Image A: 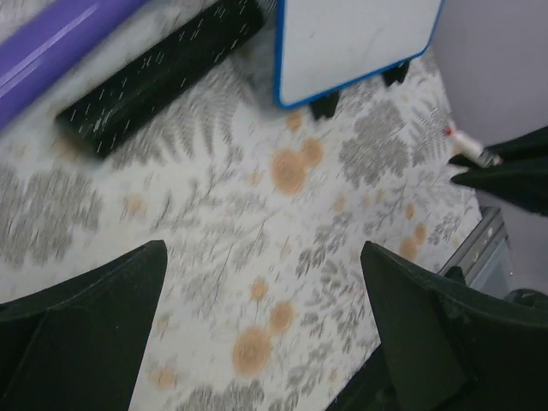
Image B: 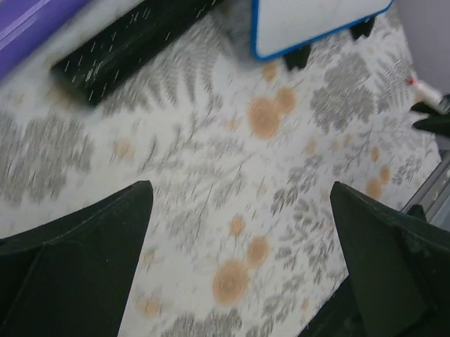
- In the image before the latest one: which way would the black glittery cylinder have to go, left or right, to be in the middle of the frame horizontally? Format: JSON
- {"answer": "right"}
